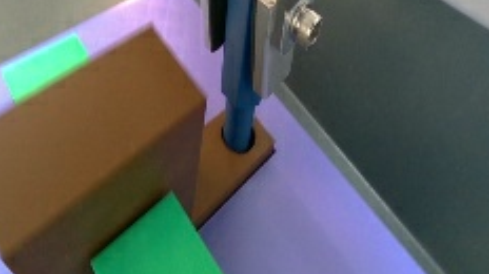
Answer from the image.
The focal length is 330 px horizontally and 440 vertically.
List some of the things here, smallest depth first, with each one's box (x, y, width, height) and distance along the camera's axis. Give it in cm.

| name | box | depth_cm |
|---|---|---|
| green block | [2, 34, 87, 69] | 12.4 |
| brown block | [192, 114, 82, 114] | 17.2 |

